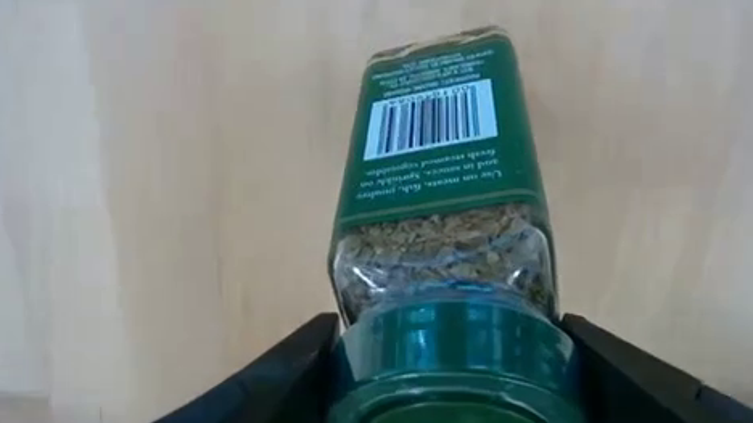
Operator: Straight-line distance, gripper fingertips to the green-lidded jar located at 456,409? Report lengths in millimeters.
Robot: 33 millimeters
